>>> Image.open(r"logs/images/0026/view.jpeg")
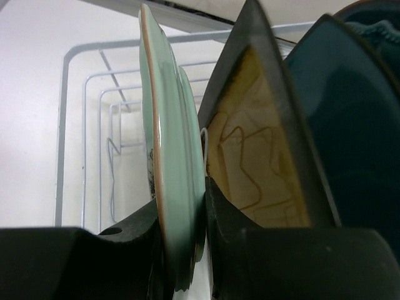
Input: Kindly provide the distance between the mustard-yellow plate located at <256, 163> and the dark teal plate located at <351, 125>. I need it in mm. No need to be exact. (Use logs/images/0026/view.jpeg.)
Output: 66 millimeters
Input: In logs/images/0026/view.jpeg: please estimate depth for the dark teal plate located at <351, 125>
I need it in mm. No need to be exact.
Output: 160 millimeters
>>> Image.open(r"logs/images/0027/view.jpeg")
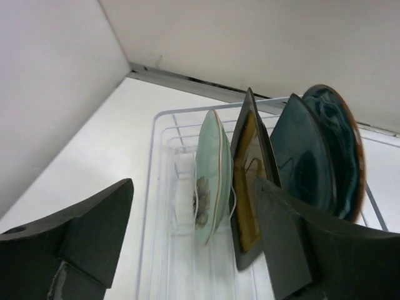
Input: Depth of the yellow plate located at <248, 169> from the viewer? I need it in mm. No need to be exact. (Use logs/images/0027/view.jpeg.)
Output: 337 millimeters
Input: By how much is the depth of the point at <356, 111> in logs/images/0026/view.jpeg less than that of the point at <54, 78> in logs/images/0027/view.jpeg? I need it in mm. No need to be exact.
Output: 384 millimeters
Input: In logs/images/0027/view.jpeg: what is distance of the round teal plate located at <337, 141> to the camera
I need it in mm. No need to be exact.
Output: 264 millimeters
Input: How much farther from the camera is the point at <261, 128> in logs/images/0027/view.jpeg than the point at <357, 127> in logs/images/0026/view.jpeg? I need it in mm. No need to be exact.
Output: 118 millimeters
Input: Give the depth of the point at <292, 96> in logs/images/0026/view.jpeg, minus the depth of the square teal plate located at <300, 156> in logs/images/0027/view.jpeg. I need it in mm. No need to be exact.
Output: -190 millimeters
